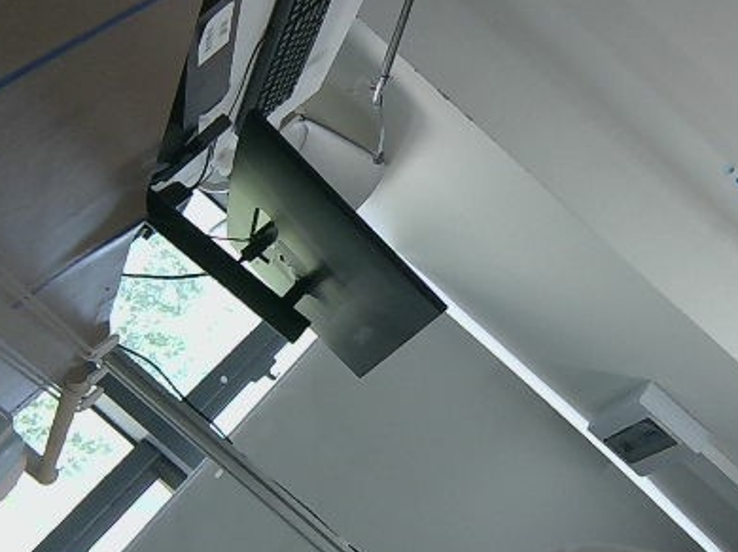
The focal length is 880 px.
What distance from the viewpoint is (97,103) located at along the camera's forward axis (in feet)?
2.481

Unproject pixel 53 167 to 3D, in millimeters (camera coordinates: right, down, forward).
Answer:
(-270, -93, 782)

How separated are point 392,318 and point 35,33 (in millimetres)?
599

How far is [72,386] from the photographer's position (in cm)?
61.0

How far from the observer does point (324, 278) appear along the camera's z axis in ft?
3.829

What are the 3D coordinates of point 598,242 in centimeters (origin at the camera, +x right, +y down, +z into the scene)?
(62.3, -9.0, 235.3)

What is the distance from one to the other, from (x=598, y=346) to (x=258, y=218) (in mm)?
1668

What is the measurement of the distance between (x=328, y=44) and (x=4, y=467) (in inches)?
43.23

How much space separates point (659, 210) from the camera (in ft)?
7.938

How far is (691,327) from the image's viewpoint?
2339mm

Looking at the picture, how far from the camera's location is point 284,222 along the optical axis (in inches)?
44.60

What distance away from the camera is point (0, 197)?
2.441ft

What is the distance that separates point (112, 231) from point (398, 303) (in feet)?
1.111

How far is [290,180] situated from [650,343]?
1723 mm

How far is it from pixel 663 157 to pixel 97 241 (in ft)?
6.142

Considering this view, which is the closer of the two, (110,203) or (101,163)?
(101,163)

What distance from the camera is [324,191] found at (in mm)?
997

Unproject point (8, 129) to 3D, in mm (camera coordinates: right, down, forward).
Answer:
(-263, -107, 669)

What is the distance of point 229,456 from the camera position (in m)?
1.345

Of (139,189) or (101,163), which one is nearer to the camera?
(101,163)
